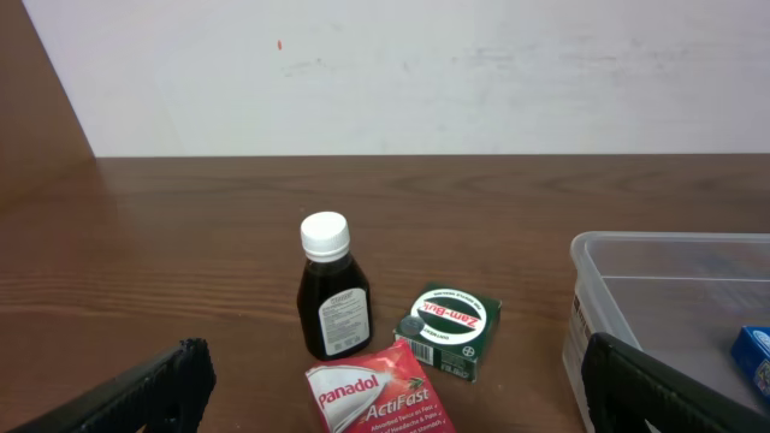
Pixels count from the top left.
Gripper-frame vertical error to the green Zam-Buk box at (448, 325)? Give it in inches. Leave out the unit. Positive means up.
-4.8
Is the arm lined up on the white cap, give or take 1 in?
no
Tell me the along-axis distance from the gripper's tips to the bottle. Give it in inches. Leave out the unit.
5.4
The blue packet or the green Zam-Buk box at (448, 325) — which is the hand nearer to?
green Zam-Buk box
